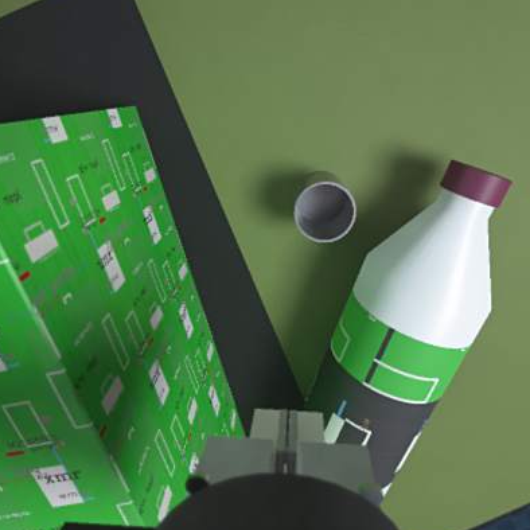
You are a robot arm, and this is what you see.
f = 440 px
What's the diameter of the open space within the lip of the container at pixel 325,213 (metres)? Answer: 0.03 m.
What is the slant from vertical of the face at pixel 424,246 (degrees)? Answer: 38 deg.
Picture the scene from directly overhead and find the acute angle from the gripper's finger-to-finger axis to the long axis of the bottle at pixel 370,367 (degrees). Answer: 75 deg.
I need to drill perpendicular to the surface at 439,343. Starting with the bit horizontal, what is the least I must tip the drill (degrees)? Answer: 83 deg.
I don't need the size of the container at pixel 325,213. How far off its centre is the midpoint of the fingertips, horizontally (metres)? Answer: 0.05 m.
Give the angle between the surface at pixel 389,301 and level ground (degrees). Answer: 44 deg.
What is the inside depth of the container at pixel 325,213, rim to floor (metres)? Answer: 0.03 m.
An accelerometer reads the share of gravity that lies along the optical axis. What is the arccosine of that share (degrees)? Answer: 22 deg.
